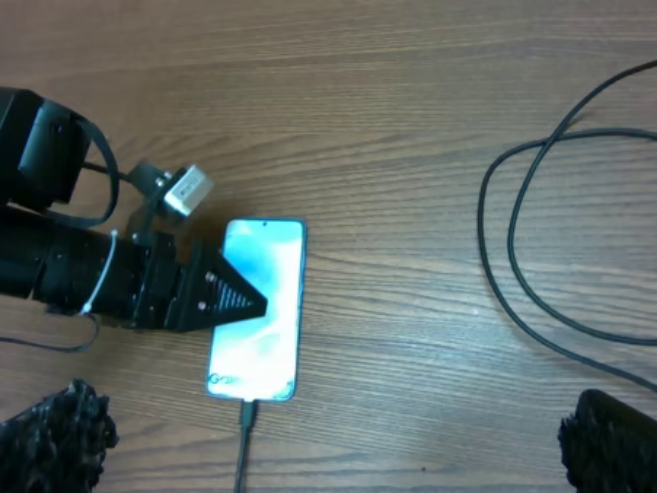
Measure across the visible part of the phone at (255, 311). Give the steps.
True size: about 16.3 cm
Edge pixels: (249, 400), (263, 218)
Apparent size = sqrt((263 - 249)^2 + (400 - 218)^2) = 183 px
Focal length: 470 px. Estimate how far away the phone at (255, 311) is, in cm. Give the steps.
Depth = focal length * true size / apparent size = 470 * 16.3 / 183 = 41.9 cm
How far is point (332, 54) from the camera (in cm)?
49.8
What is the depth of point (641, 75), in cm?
41.8
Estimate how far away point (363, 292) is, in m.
0.415
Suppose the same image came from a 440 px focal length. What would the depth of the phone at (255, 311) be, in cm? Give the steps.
Depth = focal length * true size / apparent size = 440 * 16.3 / 183 = 39.2 cm
